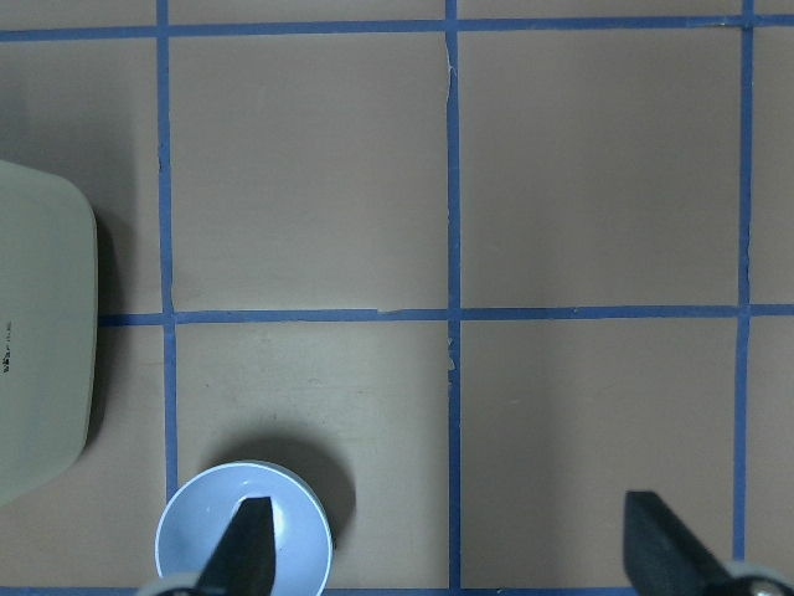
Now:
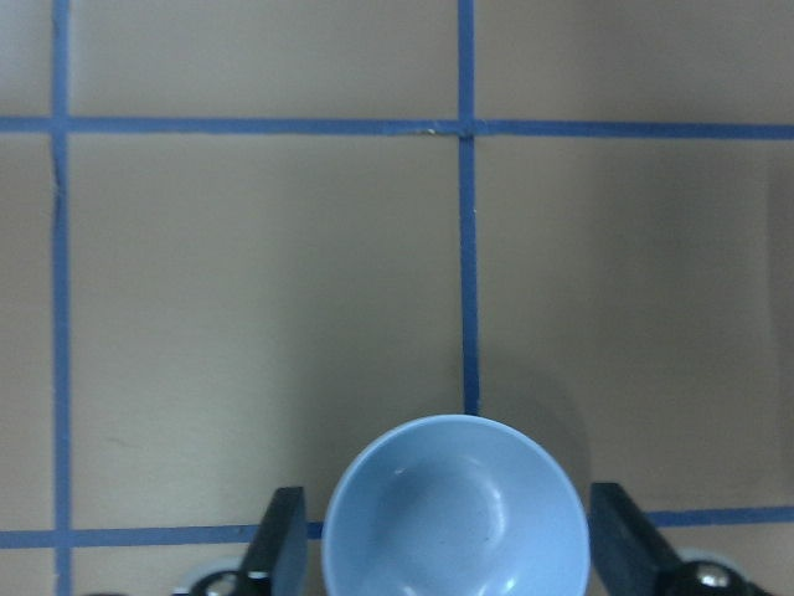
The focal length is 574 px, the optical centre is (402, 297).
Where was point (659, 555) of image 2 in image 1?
on the gripper
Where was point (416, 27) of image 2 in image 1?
out of view
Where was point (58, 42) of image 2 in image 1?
out of view
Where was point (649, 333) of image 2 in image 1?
out of view
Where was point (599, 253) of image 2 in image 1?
out of view
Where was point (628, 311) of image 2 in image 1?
out of view
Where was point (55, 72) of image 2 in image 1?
out of view
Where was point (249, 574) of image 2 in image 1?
on the gripper
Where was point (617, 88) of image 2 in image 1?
out of view
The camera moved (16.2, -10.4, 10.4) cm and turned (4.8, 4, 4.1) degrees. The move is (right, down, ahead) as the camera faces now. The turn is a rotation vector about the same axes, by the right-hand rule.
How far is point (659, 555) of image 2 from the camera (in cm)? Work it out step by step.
Same point in image 1: it moves with the camera, so can't triangulate
Estimated depth ≈ 12.9 cm
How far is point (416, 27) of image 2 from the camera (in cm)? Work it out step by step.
Same point in image 1: out of view, so can't triangulate
Estimated depth ≈ 39.5 cm
